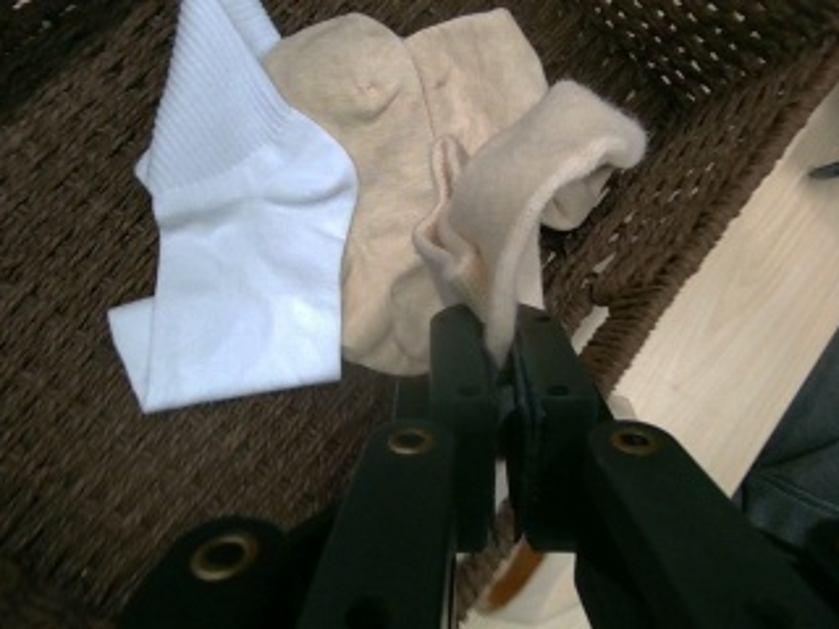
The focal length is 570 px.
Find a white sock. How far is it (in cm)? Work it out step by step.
Position in the image: (245, 169)
Opposite edges: (220, 395), (252, 46)
Span in pixels = √((252 - 220)² + (395 - 46)²) = 350 px
Real span ≈ 15.5 cm
Distance from the camera = focal length × real span / span in pixels = 570 × 15.5 / 350 = 25.2 cm
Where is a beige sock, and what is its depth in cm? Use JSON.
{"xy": [551, 155], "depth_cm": 11.1}
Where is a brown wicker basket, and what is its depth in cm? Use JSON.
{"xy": [58, 483], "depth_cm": 23.9}
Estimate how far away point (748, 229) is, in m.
0.347
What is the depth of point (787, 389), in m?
0.343
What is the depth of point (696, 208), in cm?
21.7
